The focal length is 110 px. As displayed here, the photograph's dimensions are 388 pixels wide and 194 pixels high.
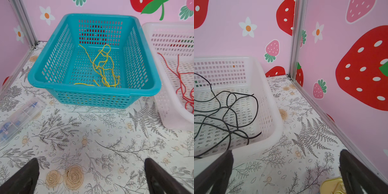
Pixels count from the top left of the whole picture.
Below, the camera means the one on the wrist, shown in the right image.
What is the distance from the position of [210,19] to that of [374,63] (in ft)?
1.606

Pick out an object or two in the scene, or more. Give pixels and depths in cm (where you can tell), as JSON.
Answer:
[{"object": "gold tin", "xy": [332, 185], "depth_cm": 17.7}, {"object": "black cable", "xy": [205, 117]}]

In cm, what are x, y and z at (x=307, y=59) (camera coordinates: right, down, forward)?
(7.2, -15.1, 46.6)

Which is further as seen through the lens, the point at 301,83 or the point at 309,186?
the point at 301,83

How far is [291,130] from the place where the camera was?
0.303m

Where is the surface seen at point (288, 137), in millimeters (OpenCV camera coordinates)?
(-8, 98, 285)

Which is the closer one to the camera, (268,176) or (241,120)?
(268,176)

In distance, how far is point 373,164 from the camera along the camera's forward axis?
300mm

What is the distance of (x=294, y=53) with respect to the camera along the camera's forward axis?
519mm

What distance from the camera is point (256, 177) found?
0.212 m

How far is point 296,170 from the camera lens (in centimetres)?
23.1

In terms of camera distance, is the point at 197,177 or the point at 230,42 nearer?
the point at 197,177

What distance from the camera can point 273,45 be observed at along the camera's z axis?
0.477 meters

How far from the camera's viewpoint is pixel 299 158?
0.822ft

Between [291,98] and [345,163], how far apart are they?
0.323 metres

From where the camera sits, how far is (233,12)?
0.355 meters

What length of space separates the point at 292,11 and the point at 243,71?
0.306 meters

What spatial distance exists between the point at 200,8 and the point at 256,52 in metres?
0.206
